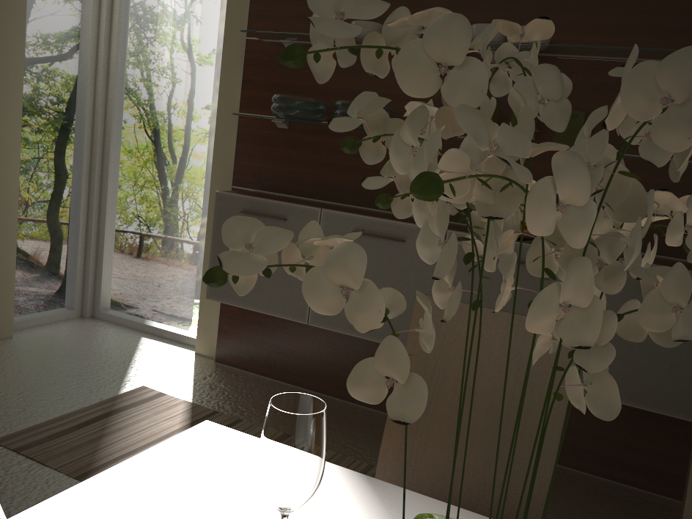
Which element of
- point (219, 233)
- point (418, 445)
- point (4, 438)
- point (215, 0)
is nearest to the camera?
point (418, 445)

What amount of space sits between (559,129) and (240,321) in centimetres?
347

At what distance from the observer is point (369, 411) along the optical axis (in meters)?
3.39

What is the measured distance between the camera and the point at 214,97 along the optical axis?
3867 millimetres

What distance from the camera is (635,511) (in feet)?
8.80

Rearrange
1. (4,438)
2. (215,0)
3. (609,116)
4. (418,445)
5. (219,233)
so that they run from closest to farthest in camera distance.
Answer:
(609,116)
(418,445)
(4,438)
(219,233)
(215,0)

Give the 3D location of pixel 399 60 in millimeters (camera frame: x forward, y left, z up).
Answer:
(322, -26, 98)

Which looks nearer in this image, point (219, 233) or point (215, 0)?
point (219, 233)

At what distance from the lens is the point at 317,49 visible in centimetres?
34

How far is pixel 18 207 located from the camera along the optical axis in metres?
3.84

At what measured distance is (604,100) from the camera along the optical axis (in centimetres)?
281

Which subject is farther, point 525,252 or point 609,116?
point 525,252

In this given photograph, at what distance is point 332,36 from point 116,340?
13.2ft

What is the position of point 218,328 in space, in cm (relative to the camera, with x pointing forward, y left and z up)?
(381, 75, -41)

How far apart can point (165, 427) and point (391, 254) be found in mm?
1276

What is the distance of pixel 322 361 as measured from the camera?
11.6 feet

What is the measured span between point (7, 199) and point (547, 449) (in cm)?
337

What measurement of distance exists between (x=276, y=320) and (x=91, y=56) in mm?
2076

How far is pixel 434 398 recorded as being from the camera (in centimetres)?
138

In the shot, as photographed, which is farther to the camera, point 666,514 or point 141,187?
point 141,187

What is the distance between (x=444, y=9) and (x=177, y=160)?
3.90 metres

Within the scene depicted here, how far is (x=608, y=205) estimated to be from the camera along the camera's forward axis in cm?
34

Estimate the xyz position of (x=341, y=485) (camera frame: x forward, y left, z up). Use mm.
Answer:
(1010, 6, -353)
